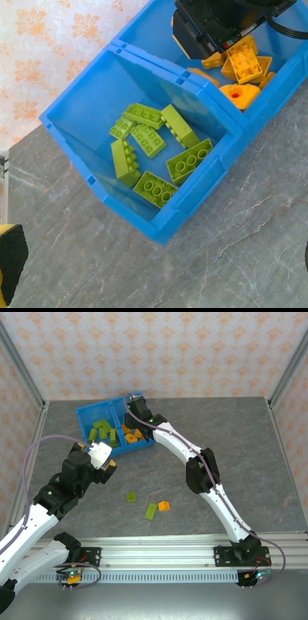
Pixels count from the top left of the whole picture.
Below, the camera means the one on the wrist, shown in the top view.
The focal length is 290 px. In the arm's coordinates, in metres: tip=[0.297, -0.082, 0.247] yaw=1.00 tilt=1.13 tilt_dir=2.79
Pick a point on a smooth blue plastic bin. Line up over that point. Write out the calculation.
Smooth blue plastic bin: pixel (78, 112)
Where the gripper would land: (279, 305)
Gap right in the picture ≈ -0.224 m
Gap up in the picture ≈ 0.255 m
Picture right, in the arm's axes = (cos(yaw), sin(yaw)) = (cos(1.00), sin(1.00)) = (0.540, 0.841)
Picture up, in the arm's axes = (-sin(yaw), cos(yaw)) = (-0.841, 0.540)
Move = gap right · picture right + gap up · picture up = -0.224 · (0.540, 0.841) + 0.255 · (-0.841, 0.540) = (-0.335, -0.051) m
New position = tip + move = (0.297, -0.082) + (-0.335, -0.051) = (-0.038, -0.133) m
Length of the move = √((-0.335)² + (-0.051)²) = 0.339 m
Lined up before the move (within 0.02 m)? 0.339 ≥ 0.02, so no
